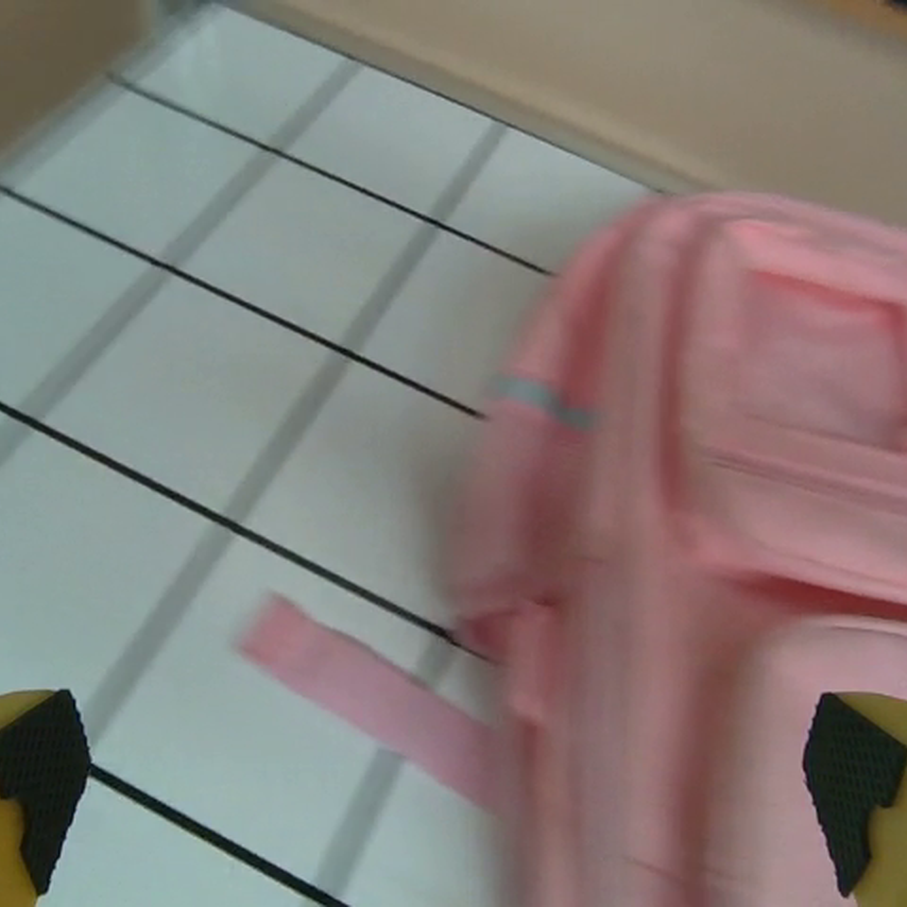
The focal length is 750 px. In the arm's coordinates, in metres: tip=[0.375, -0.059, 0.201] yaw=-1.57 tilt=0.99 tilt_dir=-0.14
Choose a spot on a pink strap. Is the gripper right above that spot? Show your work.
Pink strap: at (314, 660)
Spot straight below the gripper: (334, 823)
Gap right in the picture ≈ -0.010 m
Gap up in the picture ≈ 0.056 m
Picture right, in the arm's axes = (cos(yaw), sin(yaw)) = (cos(-1.57), sin(-1.57)) = (0.001, -1.000)
Picture up, in the arm's axes = (-sin(yaw), cos(yaw)) = (1.000, 0.001)
Move = gap right × picture right + gap up × picture up = -0.010 × (0.001, -1.000) + 0.056 × (1.000, 0.001) = (0.056, 0.010) m
Target = tip + move = (0.375, -0.059) + (0.056, 0.010) = (0.431, -0.049) m
Length of the move = √(0.056² + 0.010²) = 0.057 m
Lined up (within 0.02 m)? 0.057 ≥ 0.02, so no
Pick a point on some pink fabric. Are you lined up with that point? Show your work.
Pink fabric: at (805, 433)
Spot straight below the gripper: (334, 823)
Gap right in the picture ≈ 0.147 m
Gap up in the picture ≈ 0.116 m
Picture right, in the arm's axes = (cos(yaw), sin(yaw)) = (cos(-1.57), sin(-1.57)) = (0.001, -1.000)
Picture up, in the arm's axes = (-sin(yaw), cos(yaw)) = (1.000, 0.001)
Move = gap right × picture right + gap up × picture up = 0.147 × (0.001, -1.000) + 0.116 × (1.000, 0.001) = (0.116, -0.147) m
Target = tip + move = (0.375, -0.059) + (0.116, -0.147) = (0.491, -0.206) m
Length of the move = √(0.116² + (-0.147)²) = 0.187 m
Lined up (within 0.02 m)? 0.187 ≥ 0.02, so no
